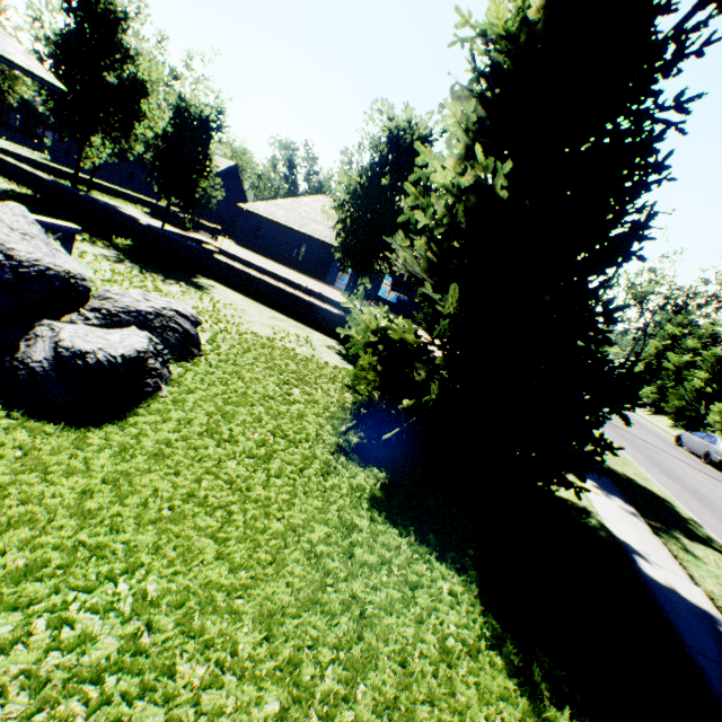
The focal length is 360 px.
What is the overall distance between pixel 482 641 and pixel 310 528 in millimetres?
1677

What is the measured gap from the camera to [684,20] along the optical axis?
15.9 feet

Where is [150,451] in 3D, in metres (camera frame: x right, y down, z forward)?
(-2.00, 0.86, 3.42)

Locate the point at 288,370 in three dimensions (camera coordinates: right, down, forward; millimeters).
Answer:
(-1465, 193, 7270)

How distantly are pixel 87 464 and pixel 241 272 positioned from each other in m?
11.1

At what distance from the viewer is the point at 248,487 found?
11.7 feet

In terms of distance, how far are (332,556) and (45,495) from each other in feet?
7.42

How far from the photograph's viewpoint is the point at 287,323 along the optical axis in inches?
448

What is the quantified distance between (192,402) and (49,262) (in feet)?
7.19

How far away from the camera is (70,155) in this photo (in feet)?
136

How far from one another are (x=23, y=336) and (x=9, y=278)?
2.11 feet

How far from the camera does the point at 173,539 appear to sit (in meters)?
2.70

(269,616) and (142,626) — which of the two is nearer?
(142,626)

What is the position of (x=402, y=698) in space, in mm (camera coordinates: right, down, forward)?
(261, 2142, 2289)

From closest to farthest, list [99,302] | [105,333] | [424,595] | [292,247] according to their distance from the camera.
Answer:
[424,595] → [105,333] → [99,302] → [292,247]

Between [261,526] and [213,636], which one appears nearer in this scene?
[213,636]

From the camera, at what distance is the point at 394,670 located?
8.16 feet

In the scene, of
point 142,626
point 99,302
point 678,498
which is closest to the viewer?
point 142,626

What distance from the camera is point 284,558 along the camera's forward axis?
294 centimetres

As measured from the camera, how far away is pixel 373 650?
2.55 meters

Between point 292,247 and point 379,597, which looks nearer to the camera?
point 379,597

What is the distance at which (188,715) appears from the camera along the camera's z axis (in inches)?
71.5

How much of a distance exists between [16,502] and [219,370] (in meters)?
3.51
